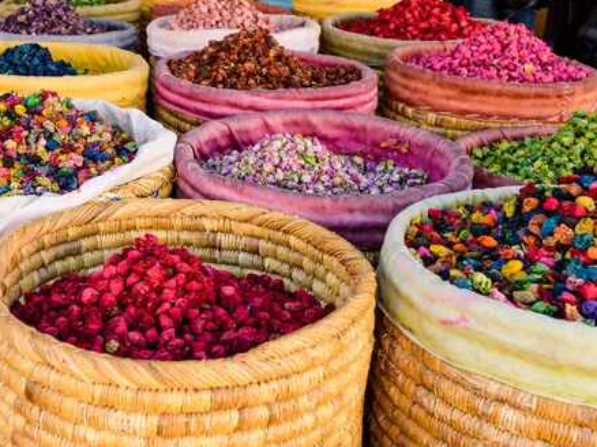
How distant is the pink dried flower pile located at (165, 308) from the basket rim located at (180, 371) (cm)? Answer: 18
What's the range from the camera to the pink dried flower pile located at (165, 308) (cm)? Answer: 146
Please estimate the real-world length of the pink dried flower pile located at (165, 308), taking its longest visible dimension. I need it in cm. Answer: 40
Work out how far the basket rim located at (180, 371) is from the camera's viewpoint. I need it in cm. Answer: 129
